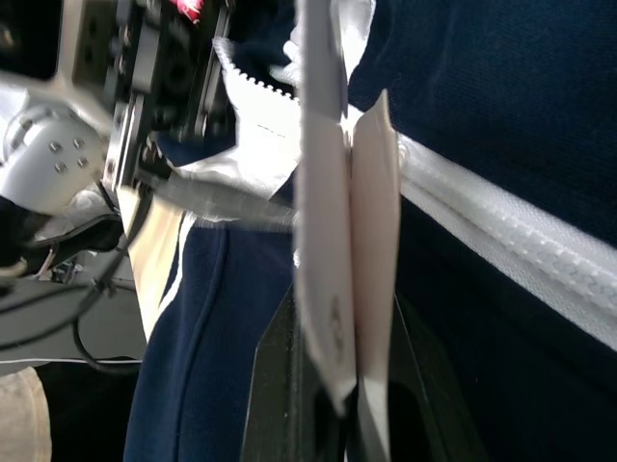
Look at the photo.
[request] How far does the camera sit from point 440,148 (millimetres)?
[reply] about 103 mm
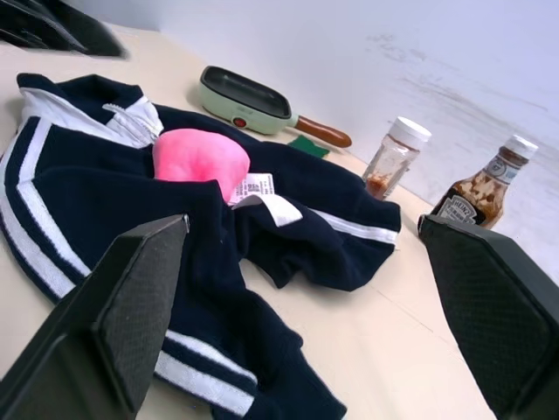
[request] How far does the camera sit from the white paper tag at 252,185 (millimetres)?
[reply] about 372 mm
